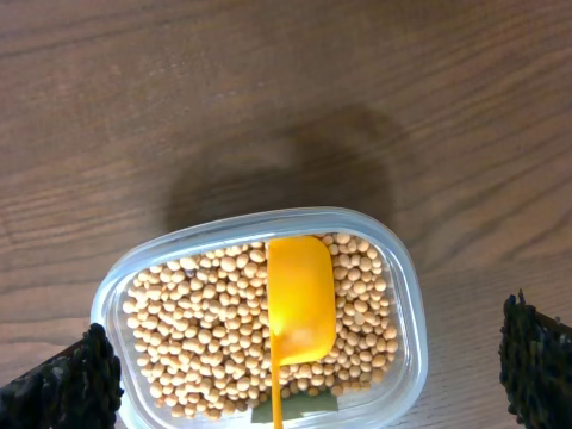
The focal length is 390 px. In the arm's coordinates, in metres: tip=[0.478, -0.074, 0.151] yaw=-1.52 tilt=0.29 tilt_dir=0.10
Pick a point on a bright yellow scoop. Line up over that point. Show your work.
Bright yellow scoop: pixel (302, 281)
Going straight down, the gripper lands at: (298, 256)
Offset right in the picture: about 0.002 m
Offset up in the picture: about -0.012 m
Picture right, in the arm's axes = (cos(yaw), sin(yaw)) = (cos(-1.52), sin(-1.52)) = (0.051, -0.999)
Picture up, in the arm's axes = (-sin(yaw), cos(yaw)) = (0.999, 0.051)
Move = offset right * picture right + offset up * picture up = 0.002 * (0.051, -0.999) + (-0.012) * (0.999, 0.051) = (-0.012, -0.003) m
New position = tip + move = (0.478, -0.074) + (-0.012, -0.003) = (0.466, -0.077) m
Length of the move = sqrt((-0.012)^2 + (-0.003)^2) = 0.012 m
Already lined up (within 0.02 m)? 0.012 < 0.02, so yes
